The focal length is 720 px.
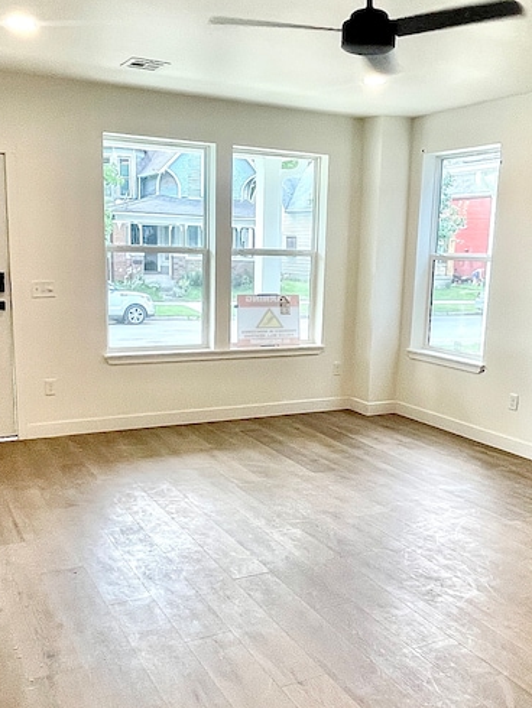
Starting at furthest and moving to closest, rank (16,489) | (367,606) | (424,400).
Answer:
(424,400) → (16,489) → (367,606)

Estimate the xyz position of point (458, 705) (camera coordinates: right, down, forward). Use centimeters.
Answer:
(63, 114, 225)

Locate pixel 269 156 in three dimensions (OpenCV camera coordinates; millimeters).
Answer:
(34, -1608, 6016)

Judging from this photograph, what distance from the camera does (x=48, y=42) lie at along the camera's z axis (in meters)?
4.12

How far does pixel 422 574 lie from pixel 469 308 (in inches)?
118

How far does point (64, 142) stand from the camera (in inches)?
204

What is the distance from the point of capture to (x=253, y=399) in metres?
6.14

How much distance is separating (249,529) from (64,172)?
2.97 meters

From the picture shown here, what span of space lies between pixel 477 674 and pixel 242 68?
12.1 feet

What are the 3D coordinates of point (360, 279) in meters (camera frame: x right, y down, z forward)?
(0.84, -0.65, 6.39)

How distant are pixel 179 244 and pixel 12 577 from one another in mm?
3197

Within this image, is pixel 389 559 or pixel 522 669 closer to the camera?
pixel 522 669

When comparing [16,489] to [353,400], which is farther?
[353,400]

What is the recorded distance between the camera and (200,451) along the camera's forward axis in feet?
16.7

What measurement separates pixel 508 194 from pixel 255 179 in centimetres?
200

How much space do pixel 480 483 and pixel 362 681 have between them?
7.99 ft

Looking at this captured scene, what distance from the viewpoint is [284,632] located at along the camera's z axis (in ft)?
8.82

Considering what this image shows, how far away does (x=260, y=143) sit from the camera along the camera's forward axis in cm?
584

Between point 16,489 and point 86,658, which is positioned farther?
point 16,489

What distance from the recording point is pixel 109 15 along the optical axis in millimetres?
3581

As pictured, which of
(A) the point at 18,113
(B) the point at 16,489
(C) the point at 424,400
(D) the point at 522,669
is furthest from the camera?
(C) the point at 424,400

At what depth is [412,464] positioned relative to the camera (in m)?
4.93

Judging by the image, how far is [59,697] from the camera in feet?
7.44
